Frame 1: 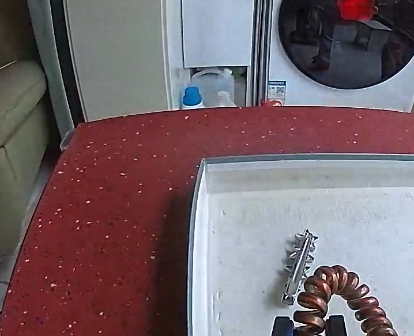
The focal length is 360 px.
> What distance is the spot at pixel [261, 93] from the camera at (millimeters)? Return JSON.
{"result_mm": 1137}
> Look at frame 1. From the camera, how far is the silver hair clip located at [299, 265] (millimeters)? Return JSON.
{"result_mm": 223}
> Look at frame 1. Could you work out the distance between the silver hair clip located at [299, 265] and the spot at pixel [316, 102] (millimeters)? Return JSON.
{"result_mm": 1111}
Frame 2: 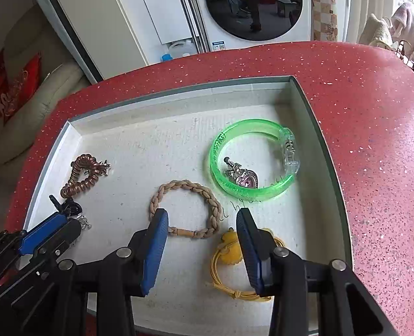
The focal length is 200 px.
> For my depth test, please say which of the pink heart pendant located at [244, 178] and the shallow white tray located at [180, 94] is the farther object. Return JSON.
{"result": "shallow white tray"}
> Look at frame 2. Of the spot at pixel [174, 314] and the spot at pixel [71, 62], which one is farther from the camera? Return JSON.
{"result": "spot at pixel [71, 62]"}
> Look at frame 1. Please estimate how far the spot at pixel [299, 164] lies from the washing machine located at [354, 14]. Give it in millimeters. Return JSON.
{"result_mm": 975}
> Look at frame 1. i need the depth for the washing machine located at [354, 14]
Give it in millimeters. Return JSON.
{"result_mm": 1023}
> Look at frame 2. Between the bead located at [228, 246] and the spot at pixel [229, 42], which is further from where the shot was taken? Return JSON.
{"result": "spot at pixel [229, 42]"}
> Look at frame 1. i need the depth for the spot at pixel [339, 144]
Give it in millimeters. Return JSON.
{"result_mm": 353}
